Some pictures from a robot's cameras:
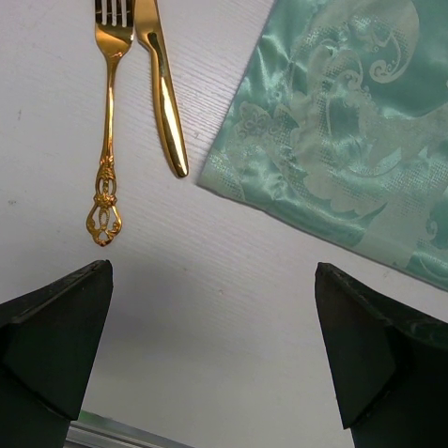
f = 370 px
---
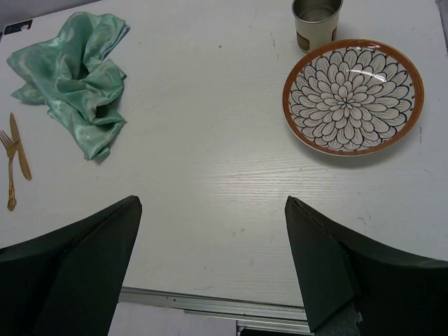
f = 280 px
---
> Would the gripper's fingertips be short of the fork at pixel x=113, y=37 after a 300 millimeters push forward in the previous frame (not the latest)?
nope
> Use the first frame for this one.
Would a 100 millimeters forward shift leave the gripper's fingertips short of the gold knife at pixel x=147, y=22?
yep
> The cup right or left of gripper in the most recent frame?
right
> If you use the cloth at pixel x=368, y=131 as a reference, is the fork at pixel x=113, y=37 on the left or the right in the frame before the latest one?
left
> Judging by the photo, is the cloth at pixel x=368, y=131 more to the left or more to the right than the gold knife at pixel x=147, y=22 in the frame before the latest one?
right
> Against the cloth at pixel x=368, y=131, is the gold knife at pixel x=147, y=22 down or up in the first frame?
up
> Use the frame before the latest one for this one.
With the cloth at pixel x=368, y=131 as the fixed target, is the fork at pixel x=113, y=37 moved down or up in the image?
down
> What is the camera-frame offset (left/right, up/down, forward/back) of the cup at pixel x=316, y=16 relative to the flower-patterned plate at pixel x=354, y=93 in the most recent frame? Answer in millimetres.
left: 59 millimeters, up: 135 millimeters, forward: 6 millimeters
